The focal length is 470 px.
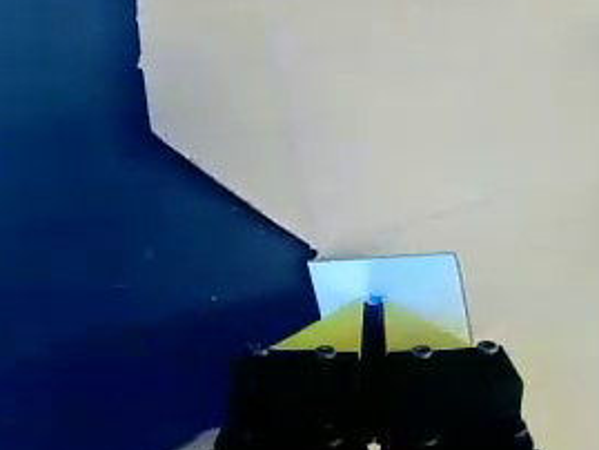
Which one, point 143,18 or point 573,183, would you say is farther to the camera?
point 573,183

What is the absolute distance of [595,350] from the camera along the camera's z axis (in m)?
0.15

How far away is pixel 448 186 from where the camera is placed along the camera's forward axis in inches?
5.45

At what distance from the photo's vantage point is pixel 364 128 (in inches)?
5.27

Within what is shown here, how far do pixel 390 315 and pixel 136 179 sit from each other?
2.92 inches

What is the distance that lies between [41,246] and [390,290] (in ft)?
0.32

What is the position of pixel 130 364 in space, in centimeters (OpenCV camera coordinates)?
(-4.7, 3.9, 12.0)

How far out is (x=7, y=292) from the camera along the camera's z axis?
114mm

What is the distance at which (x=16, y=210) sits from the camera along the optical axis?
0.12 metres

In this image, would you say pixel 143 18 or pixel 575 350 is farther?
pixel 575 350

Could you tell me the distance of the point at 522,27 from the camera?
14.8 cm

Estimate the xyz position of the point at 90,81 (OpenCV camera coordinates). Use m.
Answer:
(-0.061, -0.038, 0.120)

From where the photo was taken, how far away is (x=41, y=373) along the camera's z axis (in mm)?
115

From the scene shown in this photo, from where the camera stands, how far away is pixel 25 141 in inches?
4.58

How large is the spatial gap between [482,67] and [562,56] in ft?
0.14

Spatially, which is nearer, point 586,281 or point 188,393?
point 188,393

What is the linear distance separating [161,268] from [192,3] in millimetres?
75
